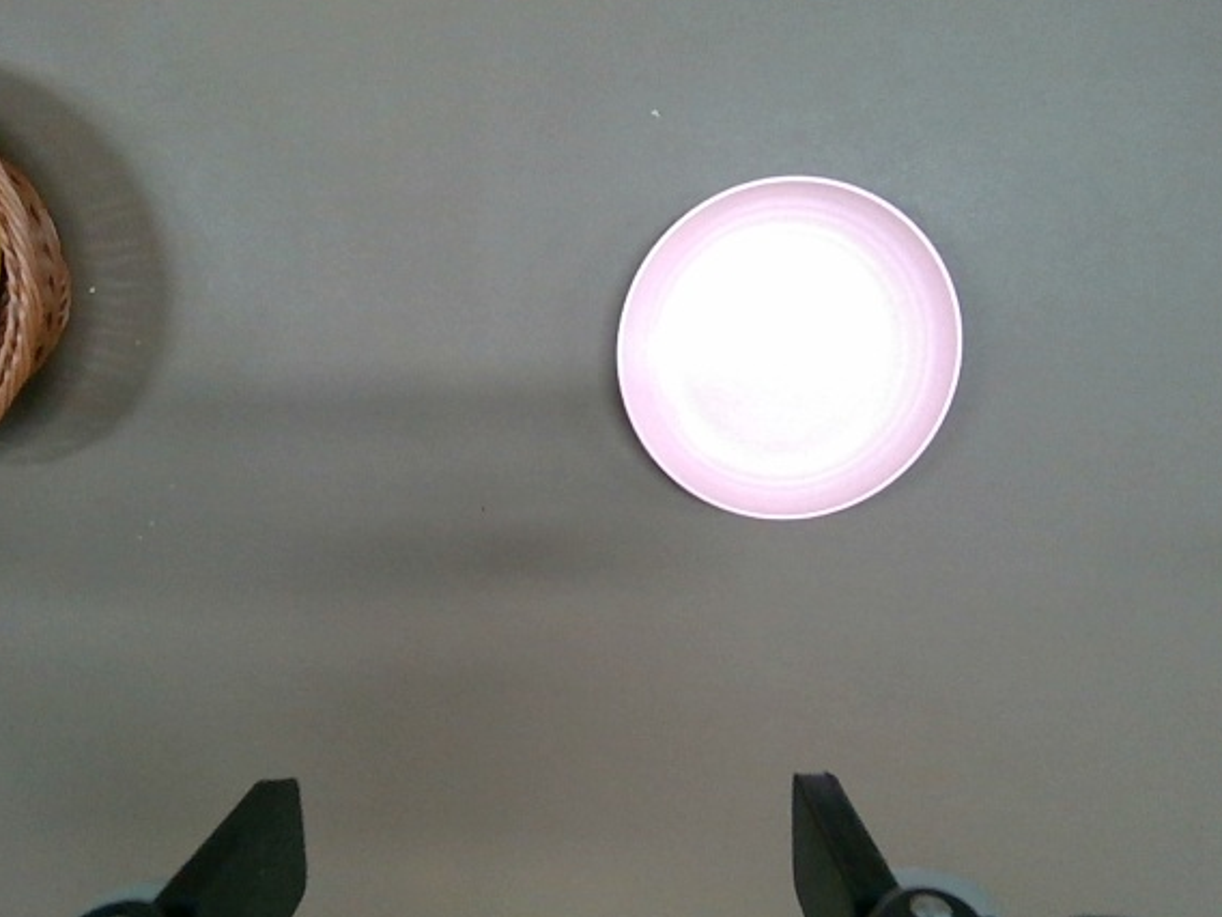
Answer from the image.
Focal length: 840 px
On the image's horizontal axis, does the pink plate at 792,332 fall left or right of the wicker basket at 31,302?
right
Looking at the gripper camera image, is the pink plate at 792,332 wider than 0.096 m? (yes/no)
yes
